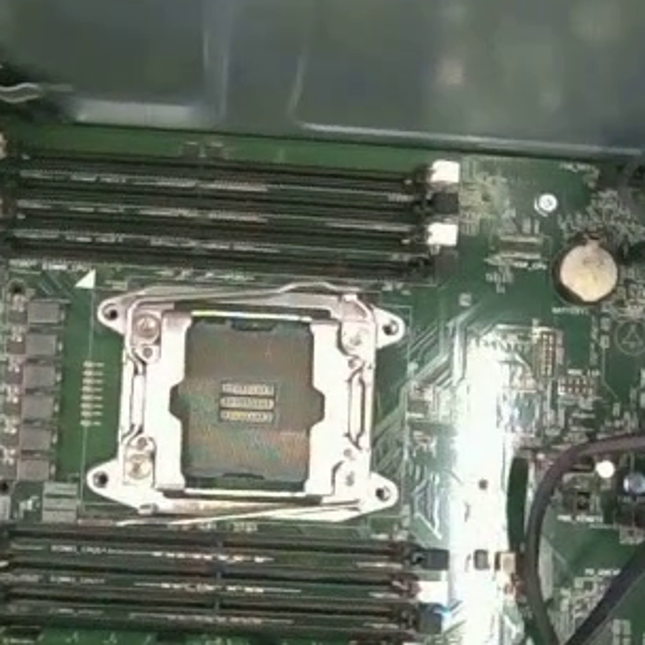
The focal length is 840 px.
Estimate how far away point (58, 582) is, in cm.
27.8
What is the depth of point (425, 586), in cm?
27.7
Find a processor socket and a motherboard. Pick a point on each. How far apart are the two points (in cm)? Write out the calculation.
Processor socket: at (249, 385), depth ≈ 28.1 cm
Motherboard: at (164, 414), depth ≈ 27.4 cm
Difference across the image ≈ 2.9 cm
Depth difference = 28.1 - 27.4 = 0.7 cm
Straight-line distance = sqrt(difference across the image^2 + depth difference^2) = sqrt(2.9^2 + 0.7^2) = 3.0 cm
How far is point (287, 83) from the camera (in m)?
0.250
